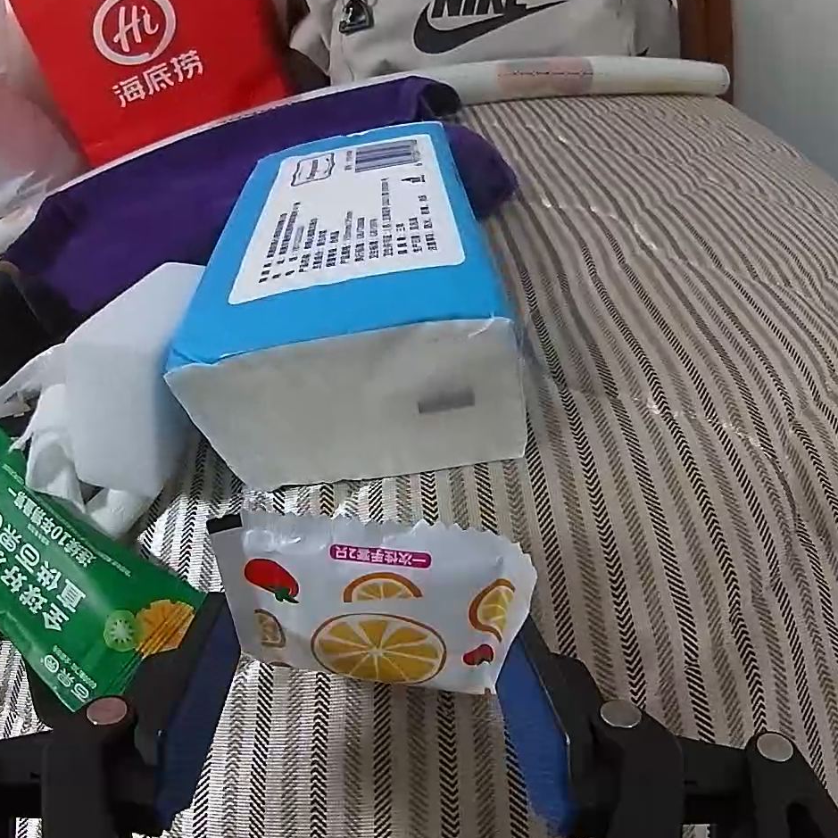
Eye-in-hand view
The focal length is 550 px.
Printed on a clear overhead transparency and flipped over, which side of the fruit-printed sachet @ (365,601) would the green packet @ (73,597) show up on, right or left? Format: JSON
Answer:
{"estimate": "right"}
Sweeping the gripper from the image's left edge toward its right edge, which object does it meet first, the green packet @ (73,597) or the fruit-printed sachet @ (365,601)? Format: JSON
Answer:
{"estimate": "the green packet"}
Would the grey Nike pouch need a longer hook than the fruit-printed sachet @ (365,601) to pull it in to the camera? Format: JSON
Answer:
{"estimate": "yes"}
